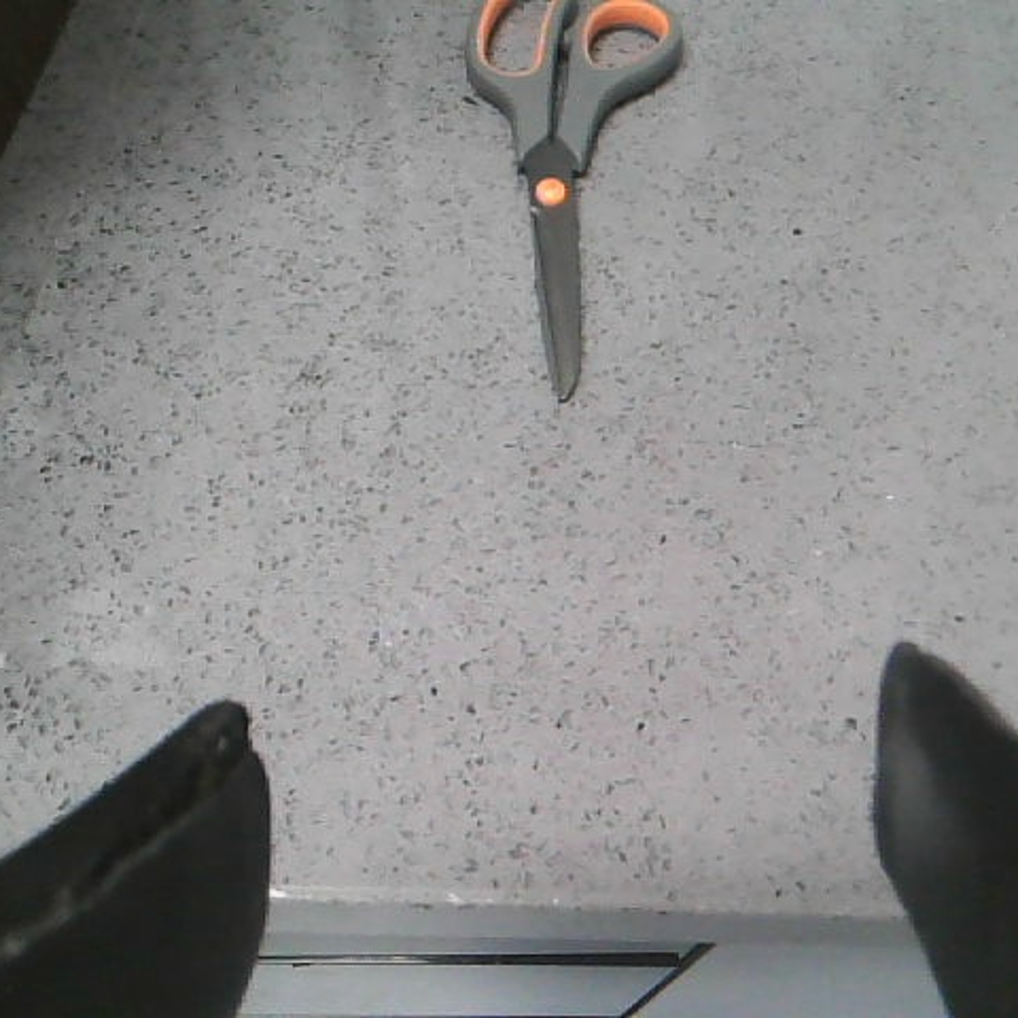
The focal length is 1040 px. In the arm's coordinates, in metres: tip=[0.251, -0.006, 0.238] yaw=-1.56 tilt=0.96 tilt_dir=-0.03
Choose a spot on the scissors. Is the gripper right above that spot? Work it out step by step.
Scissors: pixel (552, 107)
Where the gripper would land: (554, 979)
Error right in the image: about 0.002 m
Error up in the image: about 0.276 m
Image right, in the arm's axes = (cos(yaw), sin(yaw)) = (cos(-1.56), sin(-1.56)) = (0.011, -1.000)
Image up, in the arm's axes = (-sin(yaw), cos(yaw)) = (1.000, 0.011)
Move = error right * image right + error up * image up = 0.002 * (0.011, -1.000) + 0.276 * (1.000, 0.011) = (0.276, 0.001) m
New position = tip + move = (0.251, -0.006) + (0.276, 0.001) = (0.527, -0.005) m
Length of the move = sqrt(0.276^2 + 0.001^2) = 0.276 m
Lined up (within 0.02 m)? 0.276 >= 0.02, so no
